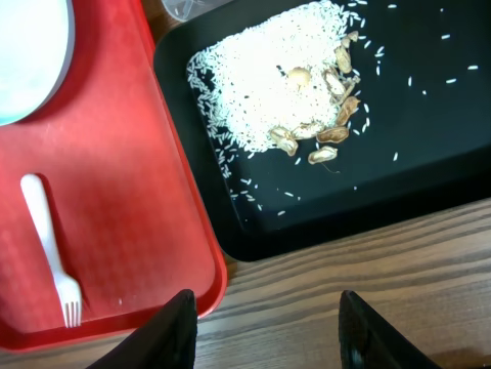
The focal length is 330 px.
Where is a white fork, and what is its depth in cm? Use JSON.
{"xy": [69, 291], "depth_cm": 33.8}
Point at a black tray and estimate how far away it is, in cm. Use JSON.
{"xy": [459, 129], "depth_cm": 25.6}
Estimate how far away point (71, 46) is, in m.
0.285
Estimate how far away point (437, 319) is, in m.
0.287
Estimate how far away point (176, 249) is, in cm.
31.5
